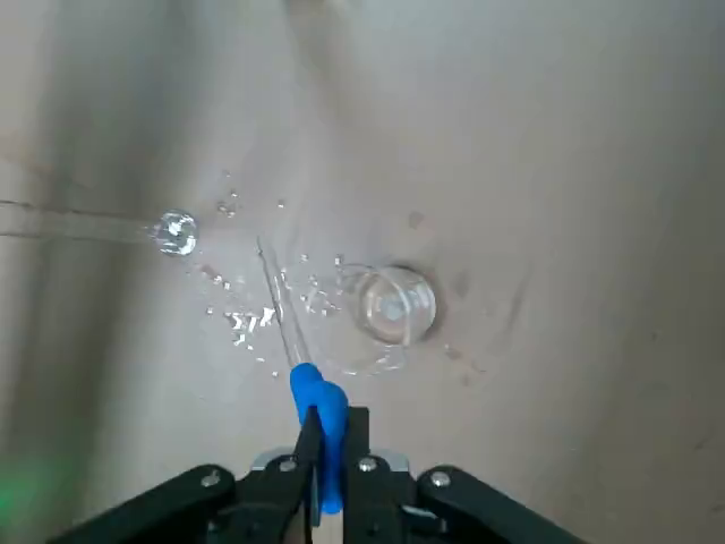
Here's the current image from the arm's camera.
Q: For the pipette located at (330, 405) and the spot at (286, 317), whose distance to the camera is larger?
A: Probably the spot at (286, 317).
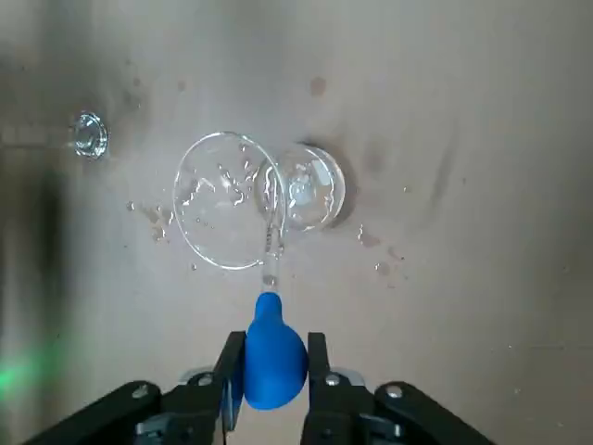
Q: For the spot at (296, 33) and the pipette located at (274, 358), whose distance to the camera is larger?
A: Probably the spot at (296, 33).
